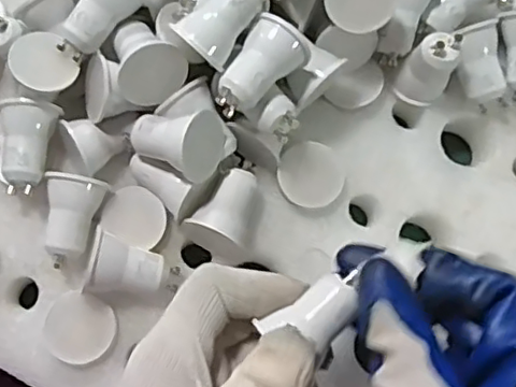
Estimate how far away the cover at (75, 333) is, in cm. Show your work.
Opposite edges: (79, 290), (79, 367)
Actual size ≈ 3.8 cm
Size in pixels = 367 - 290 = 77 px
Focal length ≈ 640 px
Depth = focal length · actual size / size in pixels = 640 · 3.8 / 77 = 31.6 cm
